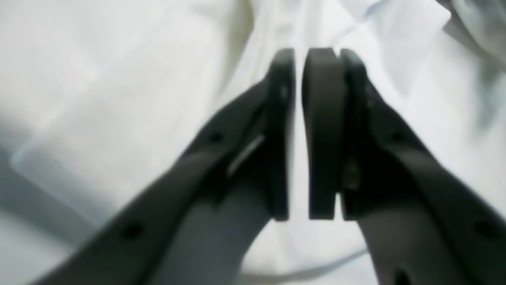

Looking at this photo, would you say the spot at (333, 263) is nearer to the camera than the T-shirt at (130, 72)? No.
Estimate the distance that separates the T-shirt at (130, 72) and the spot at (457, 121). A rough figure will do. 19 cm.
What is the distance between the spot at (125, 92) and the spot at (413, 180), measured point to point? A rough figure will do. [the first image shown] 13 cm.
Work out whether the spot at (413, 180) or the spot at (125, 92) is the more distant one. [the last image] The spot at (125, 92).
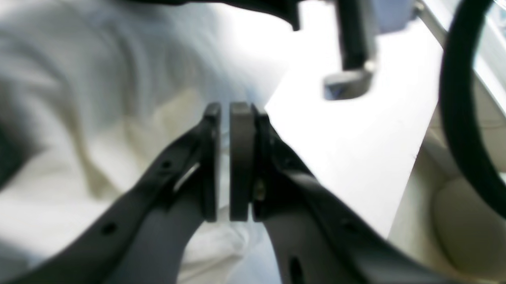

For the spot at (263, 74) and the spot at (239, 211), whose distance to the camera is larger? The spot at (263, 74).
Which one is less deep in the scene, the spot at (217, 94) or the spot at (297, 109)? The spot at (217, 94).
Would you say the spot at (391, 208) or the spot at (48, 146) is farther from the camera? The spot at (391, 208).
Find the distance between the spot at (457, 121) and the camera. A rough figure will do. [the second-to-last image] 24 cm.
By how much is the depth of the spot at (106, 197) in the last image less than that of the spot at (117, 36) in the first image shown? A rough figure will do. 3 cm.
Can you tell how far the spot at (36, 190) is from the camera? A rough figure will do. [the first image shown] 17 cm.
